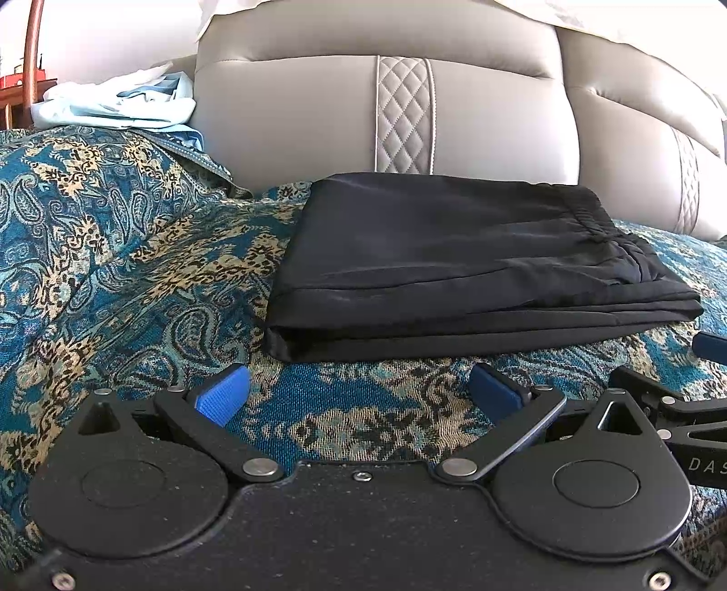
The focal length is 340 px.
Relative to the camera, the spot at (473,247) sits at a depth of 225 millimetres.
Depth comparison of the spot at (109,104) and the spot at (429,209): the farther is the spot at (109,104).
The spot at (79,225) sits 234 millimetres from the camera.
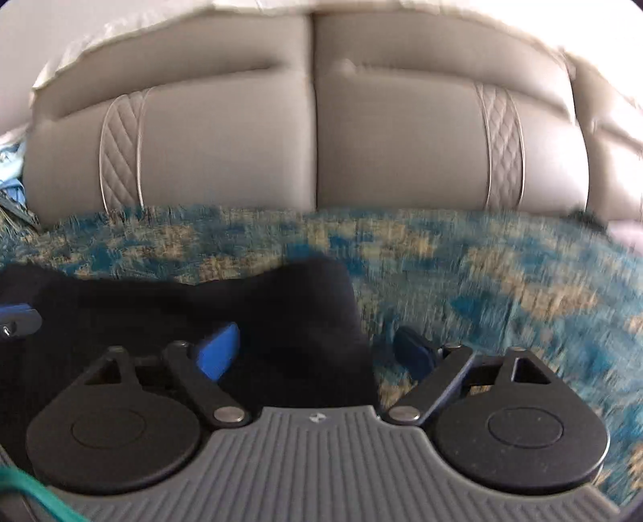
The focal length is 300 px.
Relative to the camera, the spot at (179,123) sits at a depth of 416 millimetres.
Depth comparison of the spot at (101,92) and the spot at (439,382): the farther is the spot at (101,92).
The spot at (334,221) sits 354 millimetres from the camera.
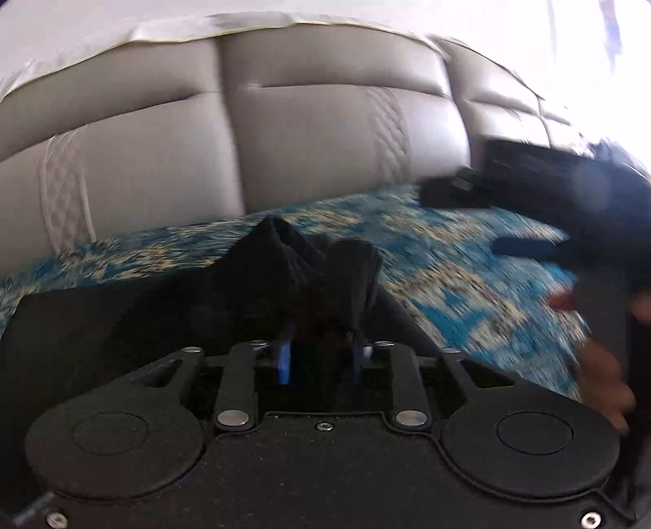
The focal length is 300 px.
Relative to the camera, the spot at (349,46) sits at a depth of 577 millimetres.
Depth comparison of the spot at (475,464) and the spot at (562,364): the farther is the spot at (562,364).
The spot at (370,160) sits 604 millimetres from the camera.
